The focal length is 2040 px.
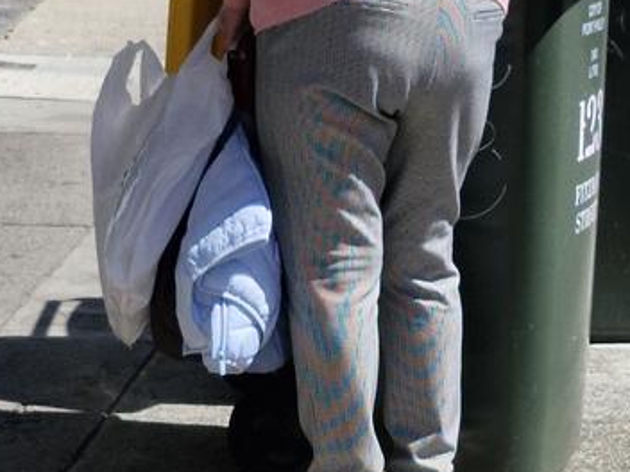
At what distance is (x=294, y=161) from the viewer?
12.6 feet

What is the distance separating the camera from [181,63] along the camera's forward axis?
423 cm

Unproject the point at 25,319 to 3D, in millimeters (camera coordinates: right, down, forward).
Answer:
(-795, 229, 5683)

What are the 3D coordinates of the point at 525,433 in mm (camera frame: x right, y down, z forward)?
(449, 422, 4358)

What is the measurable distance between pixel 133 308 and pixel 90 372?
1276mm

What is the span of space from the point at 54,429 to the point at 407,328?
3.88 ft

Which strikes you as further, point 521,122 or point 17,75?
point 17,75

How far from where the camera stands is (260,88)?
3879 mm

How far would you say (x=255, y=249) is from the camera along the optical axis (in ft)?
12.8

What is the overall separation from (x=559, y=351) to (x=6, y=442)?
4.30 ft

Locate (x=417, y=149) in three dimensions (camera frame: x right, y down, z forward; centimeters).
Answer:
(19, -16, 385)

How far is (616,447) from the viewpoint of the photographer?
4.73 metres

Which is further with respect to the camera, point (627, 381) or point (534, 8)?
point (627, 381)

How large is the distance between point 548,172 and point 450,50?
559mm

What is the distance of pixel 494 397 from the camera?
14.3 feet

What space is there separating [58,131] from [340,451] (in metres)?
4.13

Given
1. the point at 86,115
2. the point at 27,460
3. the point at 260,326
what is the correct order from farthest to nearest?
the point at 86,115 > the point at 27,460 > the point at 260,326

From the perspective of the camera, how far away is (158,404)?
16.5 ft

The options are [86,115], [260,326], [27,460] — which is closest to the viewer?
[260,326]

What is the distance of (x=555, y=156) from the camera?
420cm

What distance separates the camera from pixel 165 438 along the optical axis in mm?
4806

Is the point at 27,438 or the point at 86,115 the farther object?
the point at 86,115

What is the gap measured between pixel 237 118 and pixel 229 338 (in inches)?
17.7
